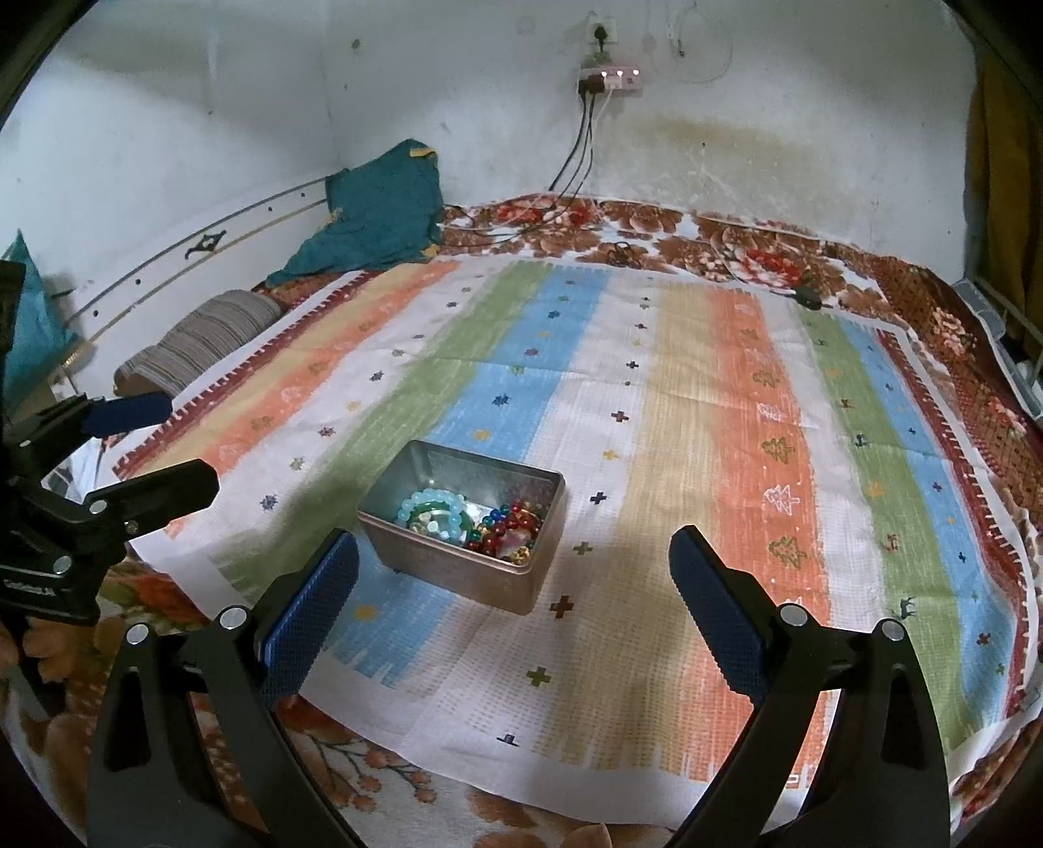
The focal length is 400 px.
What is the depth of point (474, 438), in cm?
43.7
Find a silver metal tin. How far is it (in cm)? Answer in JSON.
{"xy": [487, 481], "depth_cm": 34.3}
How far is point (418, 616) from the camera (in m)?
0.276
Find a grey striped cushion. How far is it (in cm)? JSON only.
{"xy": [229, 319], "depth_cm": 66.6}
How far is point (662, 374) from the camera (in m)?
0.492
